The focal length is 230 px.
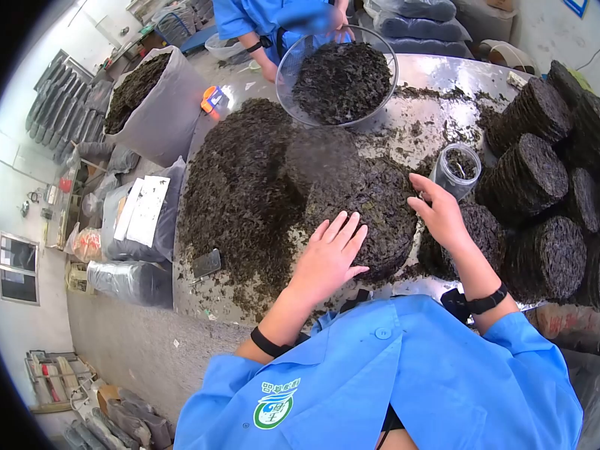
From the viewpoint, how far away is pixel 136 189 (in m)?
0.901

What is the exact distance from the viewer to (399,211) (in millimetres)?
362

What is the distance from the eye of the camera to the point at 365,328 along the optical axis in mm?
265

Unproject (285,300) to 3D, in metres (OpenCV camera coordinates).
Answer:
(-0.024, 0.116, 0.344)

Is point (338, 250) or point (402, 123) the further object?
point (402, 123)

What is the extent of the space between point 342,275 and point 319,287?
0.124ft

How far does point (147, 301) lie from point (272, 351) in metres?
0.830

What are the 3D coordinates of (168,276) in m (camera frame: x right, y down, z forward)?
(-0.624, 0.238, 0.939)

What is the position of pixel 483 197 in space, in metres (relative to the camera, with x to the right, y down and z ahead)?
(0.548, -0.086, 0.531)

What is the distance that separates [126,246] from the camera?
3.049 feet

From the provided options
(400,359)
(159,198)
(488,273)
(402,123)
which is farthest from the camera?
(159,198)

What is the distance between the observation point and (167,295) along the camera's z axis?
3.009ft

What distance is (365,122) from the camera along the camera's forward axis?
30.12 inches

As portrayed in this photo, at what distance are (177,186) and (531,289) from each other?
135.9cm

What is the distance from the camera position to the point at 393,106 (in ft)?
2.434

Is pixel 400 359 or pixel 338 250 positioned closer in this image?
pixel 400 359

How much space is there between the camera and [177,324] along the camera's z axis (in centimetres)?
162.6

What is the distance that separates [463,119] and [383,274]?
70.2cm

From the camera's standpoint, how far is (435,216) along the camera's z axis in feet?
0.978

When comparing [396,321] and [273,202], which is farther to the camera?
[273,202]

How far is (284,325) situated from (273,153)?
0.649 metres

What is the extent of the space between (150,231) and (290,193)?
2.078ft

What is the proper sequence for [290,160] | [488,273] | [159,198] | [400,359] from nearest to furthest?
[400,359] → [488,273] → [290,160] → [159,198]
